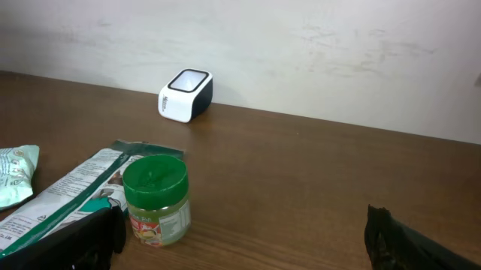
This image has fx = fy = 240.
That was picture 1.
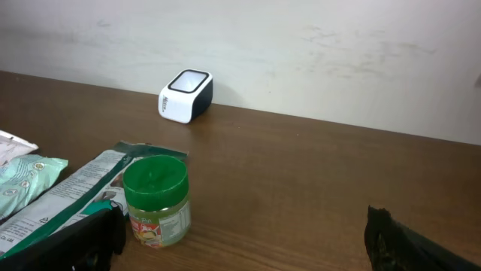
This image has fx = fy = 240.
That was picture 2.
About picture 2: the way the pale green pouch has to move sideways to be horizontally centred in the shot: right.
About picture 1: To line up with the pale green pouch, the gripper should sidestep left.
